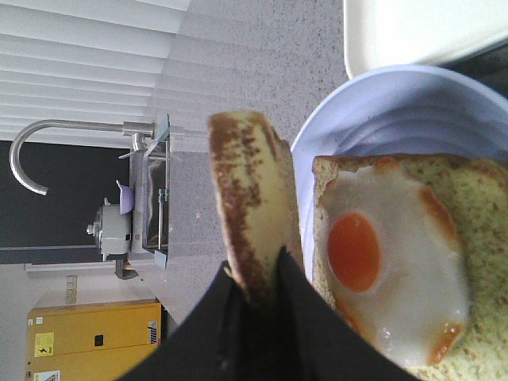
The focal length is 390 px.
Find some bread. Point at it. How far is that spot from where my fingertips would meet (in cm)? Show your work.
Where the fingertips would meet: at (261, 288), depth: about 11.7 cm
Bread: at (252, 176), depth: about 10.4 cm
Forward = object depth - fingertip depth = 10.4 - 11.7 = -1.3 cm
Right of the fingertips: about -0.3 cm
Down from the fingertips: about -3.3 cm
Distance = sqrt(forward^2 + right^2 + down^2) = sqrt((-1.3)^2 + (-0.3)^2 + (-3.3)^2) = 3.6 cm
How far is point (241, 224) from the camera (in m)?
0.099
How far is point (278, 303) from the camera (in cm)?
9.5
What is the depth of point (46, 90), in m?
1.227
